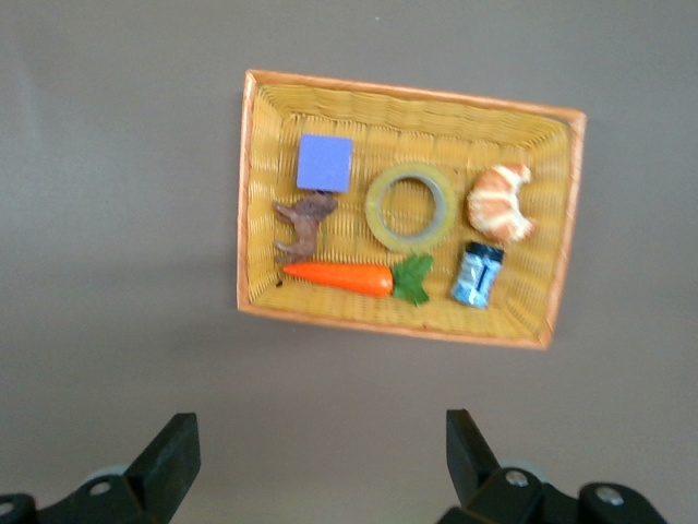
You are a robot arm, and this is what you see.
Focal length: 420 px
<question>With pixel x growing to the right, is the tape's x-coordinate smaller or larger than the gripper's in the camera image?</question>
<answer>larger</answer>
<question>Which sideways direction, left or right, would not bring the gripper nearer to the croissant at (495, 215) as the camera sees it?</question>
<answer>left</answer>
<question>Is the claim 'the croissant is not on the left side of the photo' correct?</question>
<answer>yes</answer>
